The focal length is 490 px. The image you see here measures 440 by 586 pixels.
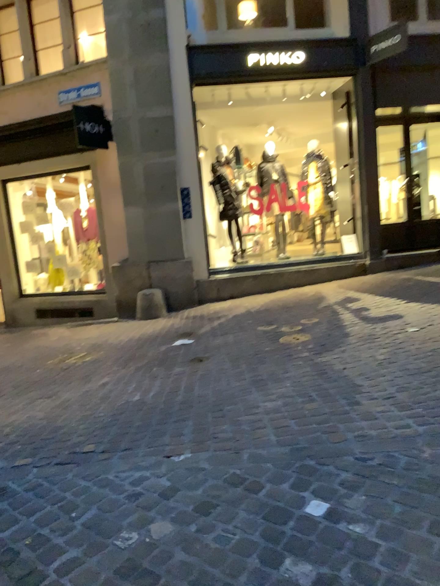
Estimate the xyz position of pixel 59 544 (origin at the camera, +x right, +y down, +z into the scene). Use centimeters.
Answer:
(-61, 99, 187)

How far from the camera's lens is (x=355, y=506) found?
1.84m

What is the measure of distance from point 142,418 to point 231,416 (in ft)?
1.87

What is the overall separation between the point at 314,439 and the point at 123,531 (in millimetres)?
992

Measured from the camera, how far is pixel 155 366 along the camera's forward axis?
14.1ft

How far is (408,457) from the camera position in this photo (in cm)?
211

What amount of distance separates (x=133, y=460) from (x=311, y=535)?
104 centimetres

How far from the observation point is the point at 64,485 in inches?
89.6

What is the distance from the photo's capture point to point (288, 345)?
427 cm

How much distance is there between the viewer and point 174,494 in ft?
6.85

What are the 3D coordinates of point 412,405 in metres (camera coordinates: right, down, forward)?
(1.05, 0.64, 2.63)

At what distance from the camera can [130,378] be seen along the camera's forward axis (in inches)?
158

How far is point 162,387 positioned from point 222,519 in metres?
1.82

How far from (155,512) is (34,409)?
1.82 meters

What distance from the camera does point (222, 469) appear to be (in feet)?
7.34

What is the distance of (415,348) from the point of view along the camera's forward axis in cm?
363

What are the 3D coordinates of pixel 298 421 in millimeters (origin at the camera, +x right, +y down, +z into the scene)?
(427, 728, 2629)
